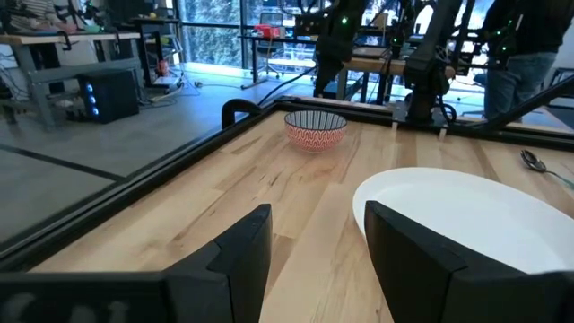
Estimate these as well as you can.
Seen from the camera, the spot at pixel (124, 17) lies at a depth of 3.52 meters.
Along the camera's viewing axis, the spot at pixel (317, 27) is 0.52 meters out.
With the spot at pixel (546, 164) set to zero depth, the spot at pixel (131, 175) sits at 1.49 meters.
Depth comparison of the spot at pixel (114, 170) and the spot at pixel (159, 135): the farther is the spot at pixel (159, 135).
Looking through the camera, the spot at pixel (504, 212) is about 0.39 meters away.
The real-world distance between the spot at pixel (504, 212) and the spot at pixel (317, 27) is approximately 0.41 meters.
